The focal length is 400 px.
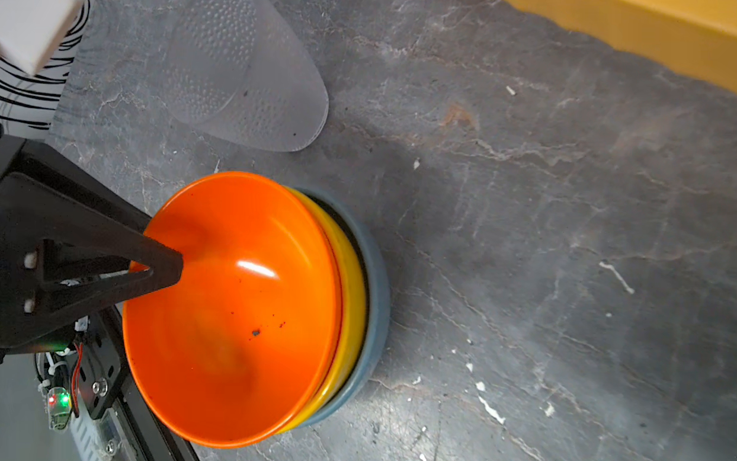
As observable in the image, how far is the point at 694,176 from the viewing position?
172mm

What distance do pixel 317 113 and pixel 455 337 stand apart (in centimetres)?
14.5

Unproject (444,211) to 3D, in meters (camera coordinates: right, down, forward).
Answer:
(0.036, -0.008, 0.213)

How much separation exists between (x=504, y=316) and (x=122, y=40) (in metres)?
0.444

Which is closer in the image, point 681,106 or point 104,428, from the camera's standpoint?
point 681,106

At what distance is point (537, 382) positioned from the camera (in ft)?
0.596

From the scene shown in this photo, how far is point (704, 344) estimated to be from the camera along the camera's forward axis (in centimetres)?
16.2

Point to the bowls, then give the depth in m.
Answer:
(237,315), 0.208 m

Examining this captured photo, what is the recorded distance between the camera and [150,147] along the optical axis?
0.350 meters

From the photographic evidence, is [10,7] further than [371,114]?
No

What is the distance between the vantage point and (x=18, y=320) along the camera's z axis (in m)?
0.141

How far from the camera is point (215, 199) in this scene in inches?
7.28

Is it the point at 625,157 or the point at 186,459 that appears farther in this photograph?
the point at 186,459

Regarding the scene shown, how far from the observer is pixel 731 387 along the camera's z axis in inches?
6.16

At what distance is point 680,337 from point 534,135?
3.70 inches

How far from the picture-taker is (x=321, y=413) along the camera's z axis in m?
0.183

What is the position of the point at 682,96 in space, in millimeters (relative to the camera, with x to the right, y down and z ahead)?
(118, -47, 178)

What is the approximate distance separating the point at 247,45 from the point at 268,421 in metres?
0.161
